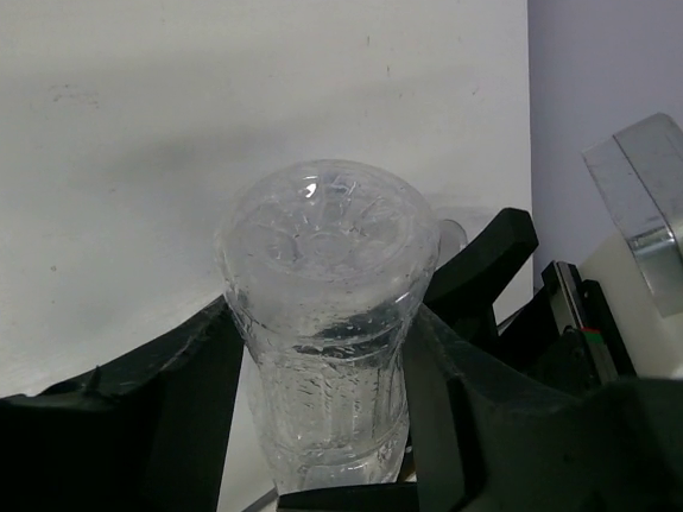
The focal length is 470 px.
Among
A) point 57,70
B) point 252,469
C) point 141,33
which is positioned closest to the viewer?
point 57,70

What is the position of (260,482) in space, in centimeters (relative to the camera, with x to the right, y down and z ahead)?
(-7.8, 21.9, 44.9)

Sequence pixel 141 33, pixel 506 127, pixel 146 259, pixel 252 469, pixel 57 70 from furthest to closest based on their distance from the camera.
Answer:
pixel 506 127 → pixel 252 469 → pixel 146 259 → pixel 141 33 → pixel 57 70

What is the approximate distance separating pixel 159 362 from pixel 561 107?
0.707m

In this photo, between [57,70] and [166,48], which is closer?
[57,70]

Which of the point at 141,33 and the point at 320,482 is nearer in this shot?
the point at 320,482

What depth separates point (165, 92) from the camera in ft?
1.070

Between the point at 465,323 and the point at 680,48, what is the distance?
0.543 metres

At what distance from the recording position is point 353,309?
0.384 ft

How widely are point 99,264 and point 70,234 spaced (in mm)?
27

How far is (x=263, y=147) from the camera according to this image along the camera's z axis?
38.4 centimetres

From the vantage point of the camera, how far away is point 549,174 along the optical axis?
71.1 centimetres

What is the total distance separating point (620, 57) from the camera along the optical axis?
1.903ft

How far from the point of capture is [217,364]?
116 mm

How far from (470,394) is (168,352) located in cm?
6.0

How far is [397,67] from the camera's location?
46.4 cm

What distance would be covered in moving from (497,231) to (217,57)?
26.6 cm

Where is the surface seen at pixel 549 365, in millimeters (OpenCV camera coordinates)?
(72, 38, 160)

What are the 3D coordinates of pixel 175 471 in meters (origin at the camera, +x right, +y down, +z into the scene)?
(-0.032, 0.041, 0.088)

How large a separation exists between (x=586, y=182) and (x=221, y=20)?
55.8 cm

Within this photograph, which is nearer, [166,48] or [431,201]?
[166,48]

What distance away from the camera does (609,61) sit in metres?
0.590

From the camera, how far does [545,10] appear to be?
0.624 m
